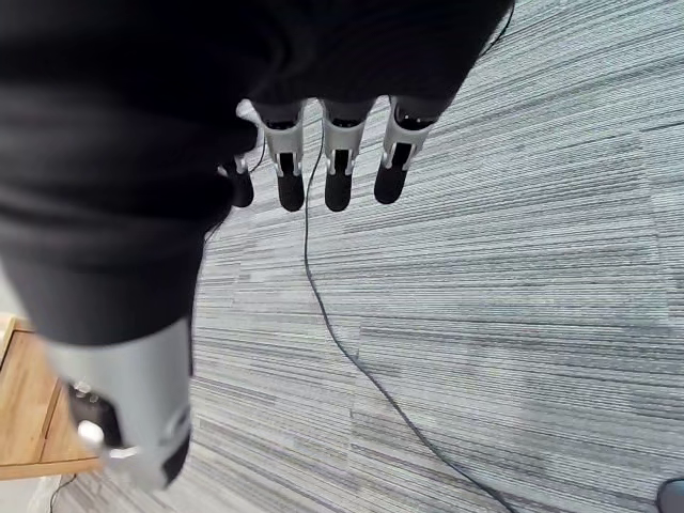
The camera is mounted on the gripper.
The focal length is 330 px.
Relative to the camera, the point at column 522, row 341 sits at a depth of 52 cm.
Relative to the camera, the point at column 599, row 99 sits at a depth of 55 cm.
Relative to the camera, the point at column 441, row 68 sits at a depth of 8 cm.
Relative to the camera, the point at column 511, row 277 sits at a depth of 56 cm.
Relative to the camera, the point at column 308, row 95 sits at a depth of 8 cm.
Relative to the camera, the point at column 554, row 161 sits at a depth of 57 cm.
